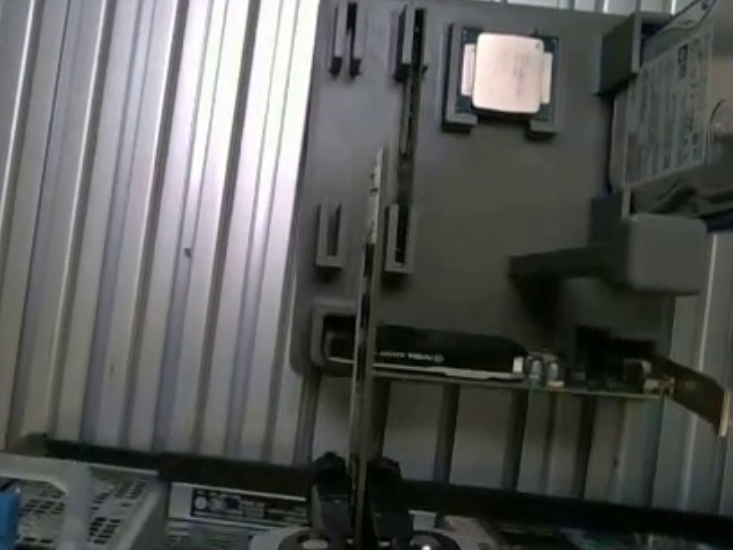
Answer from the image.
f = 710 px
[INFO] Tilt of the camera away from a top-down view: 9 degrees
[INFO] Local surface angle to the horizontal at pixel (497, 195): 1 degree
